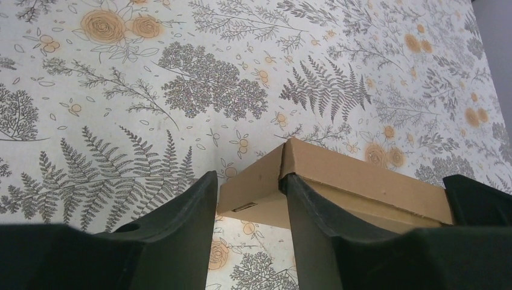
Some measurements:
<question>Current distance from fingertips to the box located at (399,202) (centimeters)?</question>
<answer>10.4 cm.</answer>
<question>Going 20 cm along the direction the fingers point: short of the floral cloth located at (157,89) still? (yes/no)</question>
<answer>No.</answer>
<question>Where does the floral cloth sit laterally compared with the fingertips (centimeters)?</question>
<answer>10.2 cm left.</answer>
